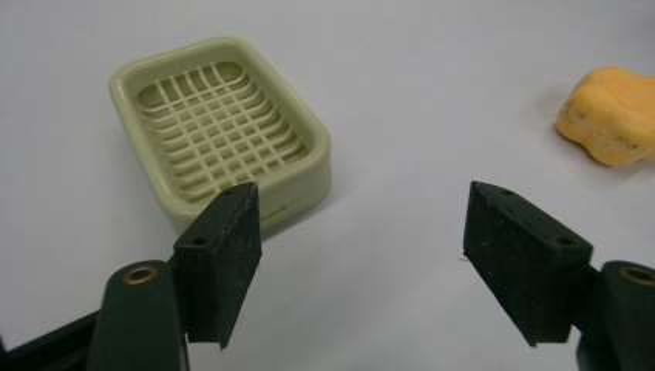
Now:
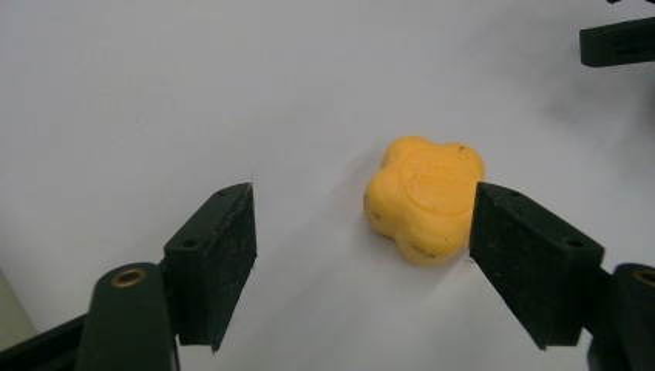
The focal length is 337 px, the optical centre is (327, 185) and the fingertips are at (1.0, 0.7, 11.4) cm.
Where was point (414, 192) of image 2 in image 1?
[622, 97]
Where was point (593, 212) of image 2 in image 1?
out of view
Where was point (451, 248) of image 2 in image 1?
[654, 141]
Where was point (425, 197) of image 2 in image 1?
[632, 101]
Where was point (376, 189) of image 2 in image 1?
[585, 94]
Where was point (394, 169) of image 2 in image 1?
[601, 83]
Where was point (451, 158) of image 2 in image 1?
[650, 83]
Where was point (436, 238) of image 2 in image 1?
[643, 129]
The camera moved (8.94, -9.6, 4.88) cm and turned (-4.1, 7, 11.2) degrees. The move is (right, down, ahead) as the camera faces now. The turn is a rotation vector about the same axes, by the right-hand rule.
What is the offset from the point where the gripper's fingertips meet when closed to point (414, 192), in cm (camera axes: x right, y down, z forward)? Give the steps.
Match in image 1: (622, 97)
Lens distortion: small
With the camera's turn undone = (622, 97) rotated by (4.1, -7, -11.2) degrees = (540, 31)
Disparity in y = 31 - 192 = -161 px
Pixels from centre = 31 - 185 = -154 px
Depth = (focal length × move down - pixels from centre × move ahead) / disparity = (337 × (-9.6) - (-154) × 4.88) / (-161) = (-3235.2 - (-751.52)) / (-161) = -2483.68 / (-161) = 15.4 cm
Right of the camera = (x - centre x) × depth / focal length = (414 - 327) × 15.4 / 337 = 4.0 cm
Down from the camera = (y - centre y) × depth / focal length = (192 - 185) × 15.4 / 337 = 0.3 cm
From the fingertips = (right, down, depth) - fingertips = (4.0, 0.3, 15.4) - (1.0, 0.7, 11.4) = (3.0, -0.4, 4.0) cm
If I closed now, would that point be between the fingertips? no
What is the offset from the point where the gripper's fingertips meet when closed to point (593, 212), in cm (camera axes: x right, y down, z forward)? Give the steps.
Match in image 1: out of view, so can't triangulate
Depth by eye ≈ 18.9 cm
Right of the camera ≈ 15.1 cm
Down from the camera ≈ 1.5 cm
From the fingertips = (right, down, depth) - fingertips = (15.1, 1.5, 18.9) - (1.0, 0.7, 11.4) = (14.1, 0.8, 7.5) cm
If I closed now, would that point be between the fingertips? no
